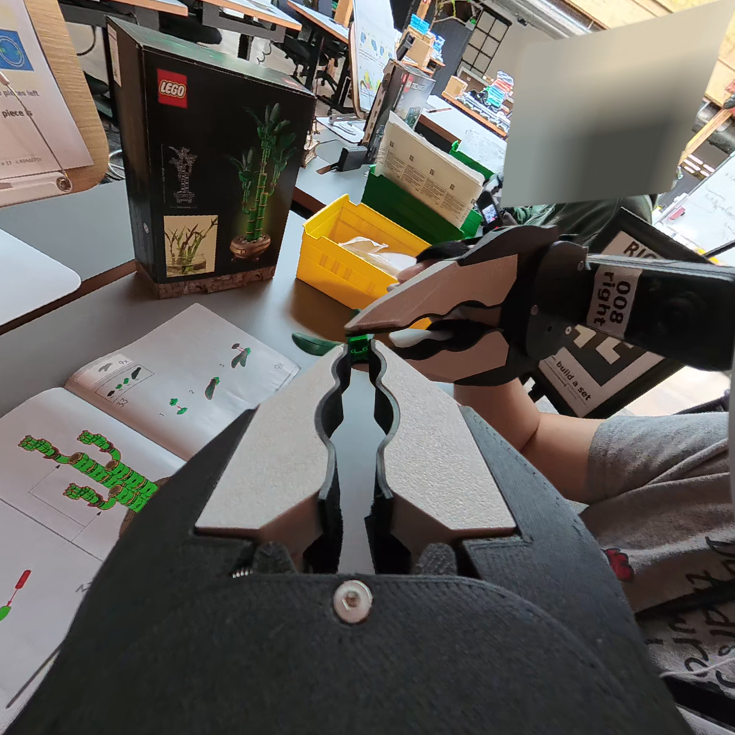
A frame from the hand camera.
**Question:** Work out how far the spot at pixel column 105, row 92 is from the camera's viewpoint. In cm, please. Leave out the unit.
**Answer:** 208.4

**Question:** Along the viewing direction, how far away is the spot at pixel column 412, row 121 (cm)? Leave out the unit.
**Answer:** 122.6

**Question:** How far away from the viewer does the spot at pixel column 198, row 156 sit (cm)? Leave out the unit.
**Answer:** 35.0

**Question:** Can you tell how far the spot at pixel column 60, row 408 is from the camera (cm)? Leave out the unit.
**Answer:** 30.2

**Question:** Order the spot at pixel column 596, row 436 and the spot at pixel column 96, row 431 by distance to the camera: which is closest?
**Answer:** spot at pixel column 96, row 431

